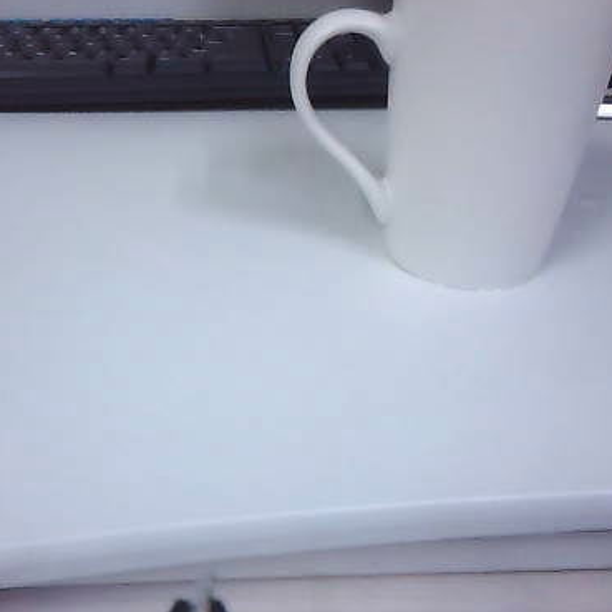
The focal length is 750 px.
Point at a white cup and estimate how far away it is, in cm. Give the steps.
Pixel: (500, 100)
Edge pixels: (300, 36), (591, 133)
Apparent size = sqrt((591 - 300)**2 + (133 - 36)**2) = 307 px
Actual size ~ 11.2 cm
Distance from the camera = focal length * actual size / apparent size = 750 * 11.2 / 307 = 27.4 cm
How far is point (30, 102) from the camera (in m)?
0.45
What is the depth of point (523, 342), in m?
0.28
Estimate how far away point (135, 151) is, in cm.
41.7
